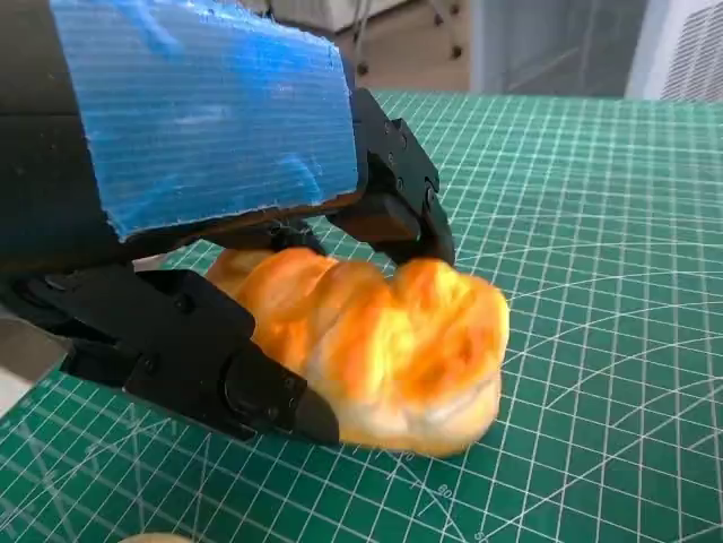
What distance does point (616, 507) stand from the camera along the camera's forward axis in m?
0.121

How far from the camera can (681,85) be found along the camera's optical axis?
939 millimetres

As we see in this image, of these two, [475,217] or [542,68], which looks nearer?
[475,217]

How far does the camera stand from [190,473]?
0.485 feet

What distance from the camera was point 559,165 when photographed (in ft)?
0.780

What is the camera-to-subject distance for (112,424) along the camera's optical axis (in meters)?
0.166

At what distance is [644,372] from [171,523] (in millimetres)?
161

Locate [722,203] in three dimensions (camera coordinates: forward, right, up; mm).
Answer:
(198, 164, 32)

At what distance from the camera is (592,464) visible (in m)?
0.130

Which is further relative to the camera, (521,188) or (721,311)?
(521,188)

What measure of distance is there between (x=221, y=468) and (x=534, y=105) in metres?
0.277

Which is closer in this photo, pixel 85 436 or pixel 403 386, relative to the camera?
pixel 403 386

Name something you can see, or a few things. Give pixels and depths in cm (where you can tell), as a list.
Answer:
- mat [588, 204]: 21.2 cm
- golden bread roll [384, 341]

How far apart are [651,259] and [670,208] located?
0.123 feet

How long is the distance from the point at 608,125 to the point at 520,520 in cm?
23.1

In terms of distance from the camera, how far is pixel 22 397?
0.595 ft

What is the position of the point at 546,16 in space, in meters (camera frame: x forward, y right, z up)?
(1.115, 0.473, 0.655)

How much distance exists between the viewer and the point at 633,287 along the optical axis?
0.568 ft
